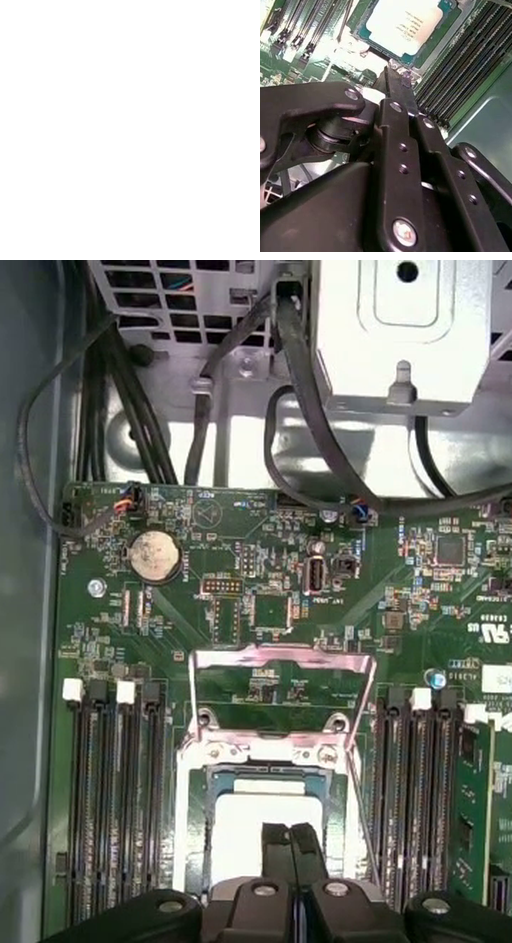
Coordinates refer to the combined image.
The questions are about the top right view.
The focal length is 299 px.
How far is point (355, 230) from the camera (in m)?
0.07
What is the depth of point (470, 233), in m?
0.07
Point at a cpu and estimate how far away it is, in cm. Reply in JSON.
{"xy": [406, 17], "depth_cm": 20.5}
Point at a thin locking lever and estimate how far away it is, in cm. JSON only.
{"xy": [508, 4], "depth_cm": 16.2}
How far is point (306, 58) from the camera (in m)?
0.23
